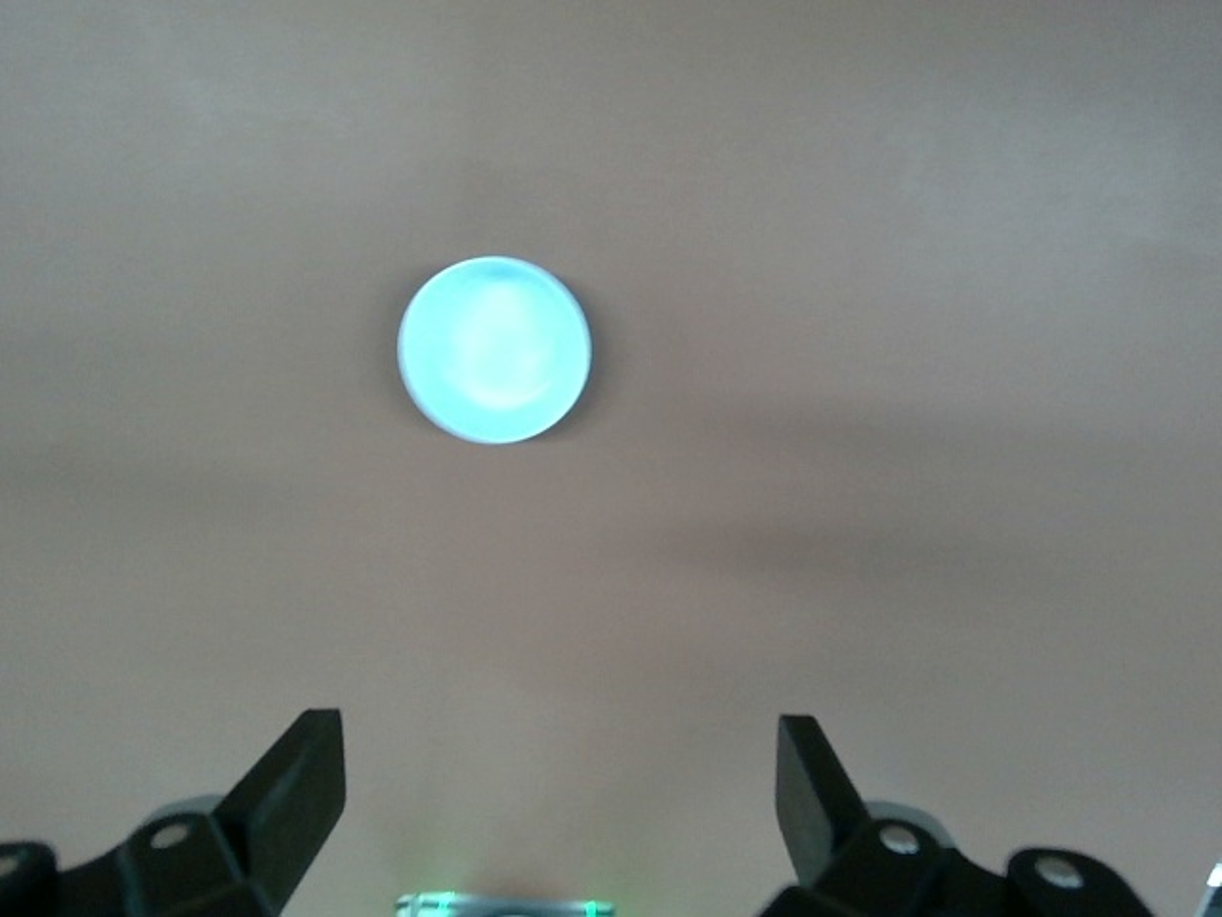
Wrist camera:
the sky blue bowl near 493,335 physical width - 13 centimeters.
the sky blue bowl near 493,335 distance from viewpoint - 52 centimeters.
